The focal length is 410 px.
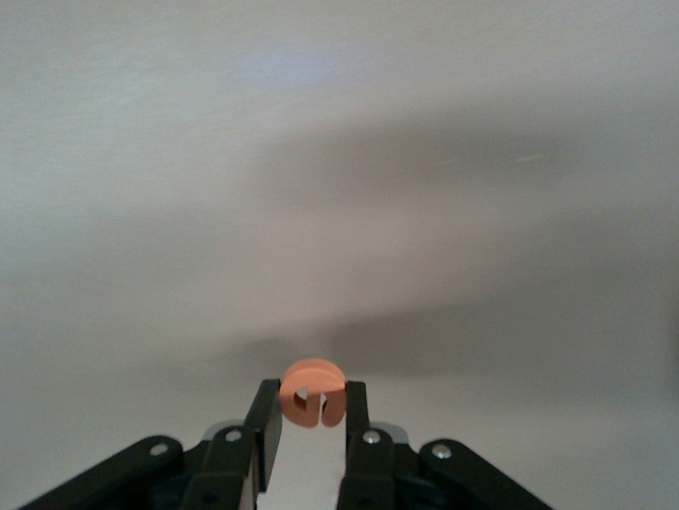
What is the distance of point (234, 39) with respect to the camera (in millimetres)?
156

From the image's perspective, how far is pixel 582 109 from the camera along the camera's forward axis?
16.0cm

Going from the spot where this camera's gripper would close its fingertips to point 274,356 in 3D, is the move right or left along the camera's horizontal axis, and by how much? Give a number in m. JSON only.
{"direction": "left", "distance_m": 0.022}

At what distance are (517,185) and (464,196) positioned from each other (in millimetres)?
22

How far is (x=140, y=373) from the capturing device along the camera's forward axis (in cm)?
20.4

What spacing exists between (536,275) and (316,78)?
0.126m

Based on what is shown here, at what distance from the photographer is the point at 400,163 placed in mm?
169

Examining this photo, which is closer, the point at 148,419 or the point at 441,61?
the point at 441,61

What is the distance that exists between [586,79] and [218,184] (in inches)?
5.99

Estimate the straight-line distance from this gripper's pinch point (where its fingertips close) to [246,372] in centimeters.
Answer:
5.3

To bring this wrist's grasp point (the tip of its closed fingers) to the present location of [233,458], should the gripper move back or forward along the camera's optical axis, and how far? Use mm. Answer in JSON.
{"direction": "back", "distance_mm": 56}

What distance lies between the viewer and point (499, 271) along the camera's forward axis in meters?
0.182

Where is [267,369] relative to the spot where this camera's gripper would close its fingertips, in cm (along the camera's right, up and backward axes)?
(-2.6, 0.5, -3.7)

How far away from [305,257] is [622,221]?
13.7 centimetres

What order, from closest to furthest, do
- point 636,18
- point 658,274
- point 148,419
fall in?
point 636,18
point 658,274
point 148,419

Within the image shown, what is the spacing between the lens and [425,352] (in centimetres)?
19.6

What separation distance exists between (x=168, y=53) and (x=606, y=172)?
0.597 feet

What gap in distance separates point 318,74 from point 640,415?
22.4 cm

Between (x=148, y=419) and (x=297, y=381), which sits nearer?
(x=297, y=381)

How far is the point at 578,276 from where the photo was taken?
18.2cm

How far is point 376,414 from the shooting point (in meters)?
0.208

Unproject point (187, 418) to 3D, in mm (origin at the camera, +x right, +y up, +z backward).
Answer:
(-81, -84, -212)

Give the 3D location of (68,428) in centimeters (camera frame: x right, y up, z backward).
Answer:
(-14.6, -9.2, -21.7)

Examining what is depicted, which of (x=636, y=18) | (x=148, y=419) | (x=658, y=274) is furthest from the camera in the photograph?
(x=148, y=419)

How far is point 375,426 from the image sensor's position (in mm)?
124

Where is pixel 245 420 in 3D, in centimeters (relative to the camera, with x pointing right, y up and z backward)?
(-3.1, -5.2, -13.0)
